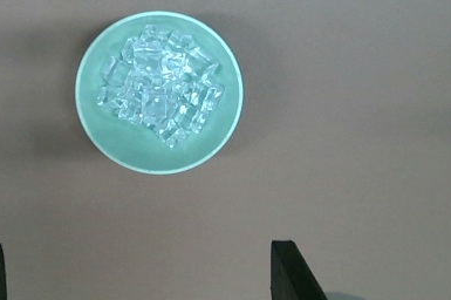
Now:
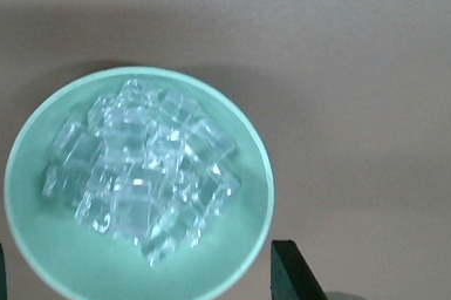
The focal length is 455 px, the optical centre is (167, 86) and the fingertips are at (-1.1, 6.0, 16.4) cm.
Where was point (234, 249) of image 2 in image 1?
[220, 130]
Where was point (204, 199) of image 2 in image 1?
[200, 100]
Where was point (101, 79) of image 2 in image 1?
[130, 22]
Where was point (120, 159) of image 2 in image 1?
[145, 75]
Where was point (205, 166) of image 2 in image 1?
[200, 78]
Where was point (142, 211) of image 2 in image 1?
[161, 109]
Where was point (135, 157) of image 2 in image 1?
[154, 73]
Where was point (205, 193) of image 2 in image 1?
[201, 96]
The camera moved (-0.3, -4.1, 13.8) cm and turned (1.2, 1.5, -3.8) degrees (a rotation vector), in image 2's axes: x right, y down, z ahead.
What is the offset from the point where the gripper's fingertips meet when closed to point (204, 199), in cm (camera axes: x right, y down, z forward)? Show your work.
Same point in image 1: (200, 100)
Lens distortion: small
With the camera's turn undone = (200, 100) rotated by (-1.2, -1.5, 3.8) degrees = (187, 111)
Parallax in y = 111 - 199 = -88 px
Pixels from centre = 111 - 86 = 25 px
Depth = (focal length * move down - pixels from centre * move ahead) / parallax = (455 * (-4.1) - 25 * 13.8) / (-88) = (-1865.5 - 345) / (-88) = -2210.5 / (-88) = 25.1 cm
Right of the camera = (x - centre x) * depth / focal length = (204 - 167) * 25.1 / 455 = 2.0 cm
Down from the camera = (y - centre y) * depth / focal length = (199 - 86) * 25.1 / 455 = 6.2 cm
From the fingertips = (right, down, depth) - fingertips = (2.0, 6.2, 25.1) - (-1.1, 6.0, 16.4) = (3.1, 0.2, 8.7) cm
If I closed now, would that point be between the fingertips? no
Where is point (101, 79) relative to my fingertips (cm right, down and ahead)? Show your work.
Same point in image 1: (130, 22)
Lens distortion: small
With the camera's turn undone = (130, 22) rotated by (-1.2, -1.5, 3.8) degrees = (122, 29)
Parallax in y = 29 - 79 = -50 px
Pixels from centre = 29 - 86 = -57 px
Depth = (focal length * move down - pixels from centre * move ahead) / parallax = (455 * (-4.1) - (-57) * 13.8) / (-50) = (-1865.5 - (-786.6)) / (-50) = -1078.9 / (-50) = 21.6 cm
Right of the camera = (x - centre x) * depth / focal length = (101 - 167) * 21.6 / 455 = -3.1 cm
Down from the camera = (y - centre y) * depth / focal length = (79 - 86) * 21.6 / 455 = -0.3 cm
From the fingertips = (right, down, depth) - fingertips = (-3.1, -0.3, 21.6) - (-1.1, 6.0, 16.4) = (-2.0, -6.3, 5.2) cm
If I closed now, would that point be between the fingertips? no
